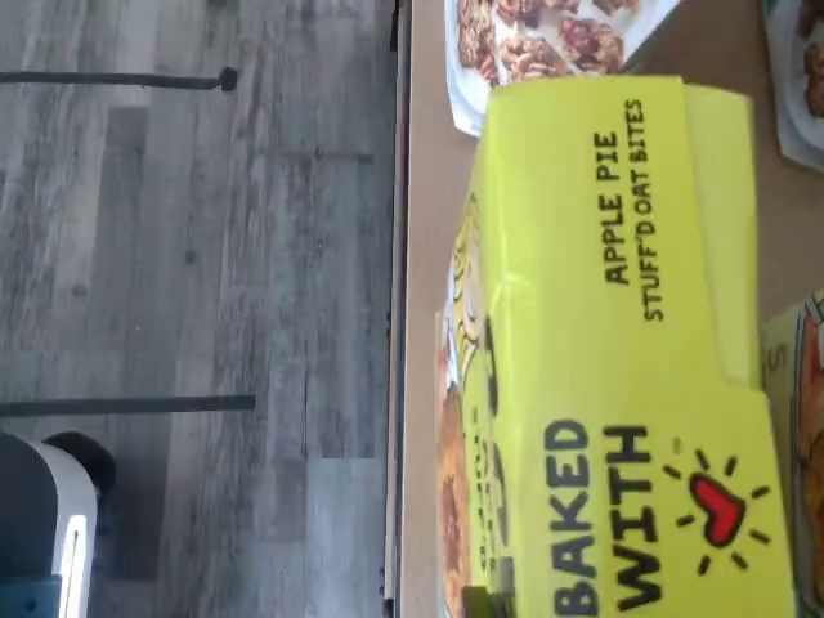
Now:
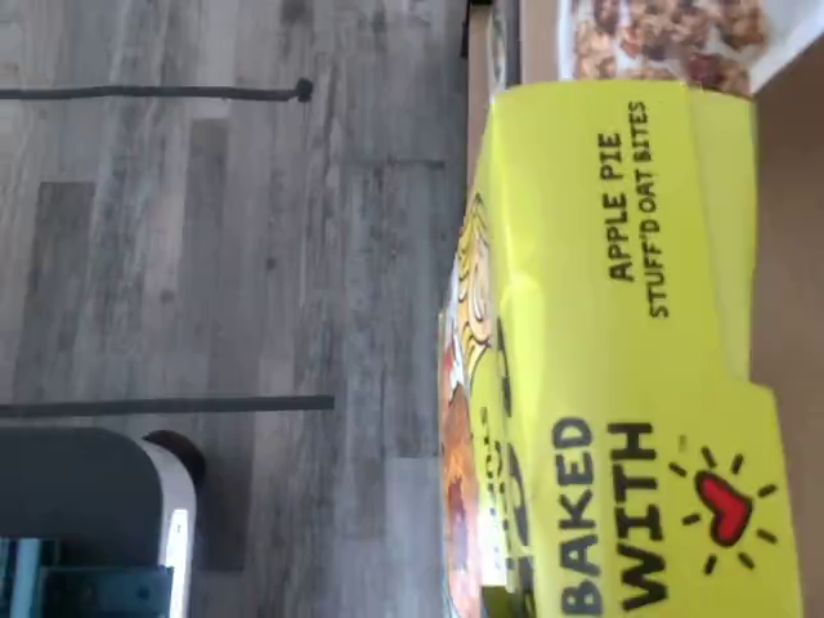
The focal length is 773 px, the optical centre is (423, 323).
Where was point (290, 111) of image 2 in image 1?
[213, 100]
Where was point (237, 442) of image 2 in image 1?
[152, 443]
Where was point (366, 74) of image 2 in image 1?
[293, 64]
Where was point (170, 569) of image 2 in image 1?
[62, 579]
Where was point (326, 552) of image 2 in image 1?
[244, 558]
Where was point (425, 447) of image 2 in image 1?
[349, 447]
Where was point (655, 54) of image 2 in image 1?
[529, 22]
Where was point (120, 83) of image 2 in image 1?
[34, 68]
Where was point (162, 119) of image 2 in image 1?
[78, 106]
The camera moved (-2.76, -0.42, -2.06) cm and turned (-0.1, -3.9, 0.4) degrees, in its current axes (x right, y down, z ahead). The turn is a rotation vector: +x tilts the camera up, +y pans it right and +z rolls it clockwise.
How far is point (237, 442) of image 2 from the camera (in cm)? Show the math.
Match in image 1: (152, 443)
Lens distortion: small
Corrected for the turn = (152, 443) rotated by (0.1, 3.9, -0.4) degrees = (211, 441)
Shift in x = 211 - 237 = -26 px
Pixels from centre = 211 - 423 = -212 px
Depth = (focal length × move right - pixels from centre × move ahead) / shift = (773 × (-2.76) - (-212) × (-2.06)) / (-26) = (-2133.48 - 436.72) / (-26) = -2570.2 / (-26) = 98.9 cm
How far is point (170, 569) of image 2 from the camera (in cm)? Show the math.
Match in image 1: (62, 579)
Lens distortion: small
Corrected for the turn = (62, 579) rotated by (0.1, 3.9, -0.4) degrees = (126, 572)
Shift in x = 126 - 170 = -44 px
Pixels from centre = 126 - 423 = -297 px
Depth = (focal length × move right - pixels from centre × move ahead) / shift = (773 × (-2.76) - (-297) × (-2.06)) / (-44) = (-2133.48 - 611.82) / (-44) = -2745.3 / (-44) = 62.4 cm
